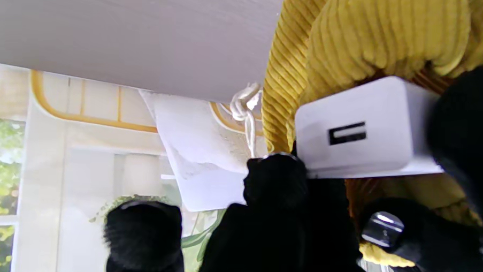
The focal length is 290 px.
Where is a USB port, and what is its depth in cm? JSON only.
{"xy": [350, 133], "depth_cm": 8.5}
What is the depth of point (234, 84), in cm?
48.9
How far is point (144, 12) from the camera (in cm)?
31.0
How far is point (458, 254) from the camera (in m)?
0.112
